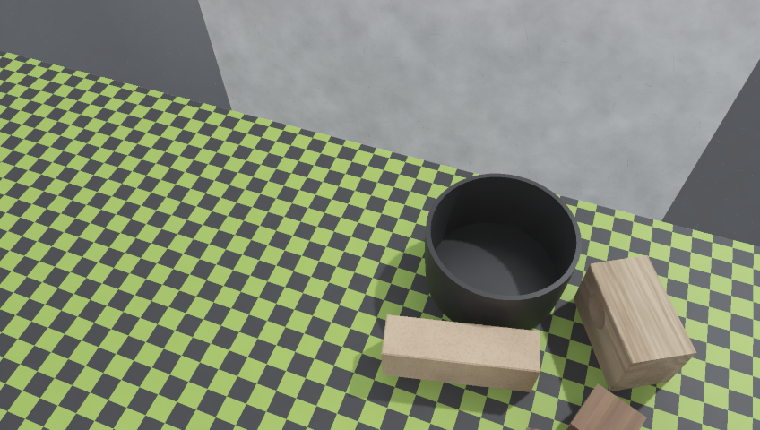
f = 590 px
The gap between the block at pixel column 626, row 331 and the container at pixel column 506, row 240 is 8 millimetres.
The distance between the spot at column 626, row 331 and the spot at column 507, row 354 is 71 millimetres.
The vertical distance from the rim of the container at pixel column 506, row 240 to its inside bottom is 53 millimetres.
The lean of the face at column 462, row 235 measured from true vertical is 90 deg.
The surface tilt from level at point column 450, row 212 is 88 deg.
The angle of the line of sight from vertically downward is 37 deg.
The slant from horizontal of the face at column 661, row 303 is 0 deg.
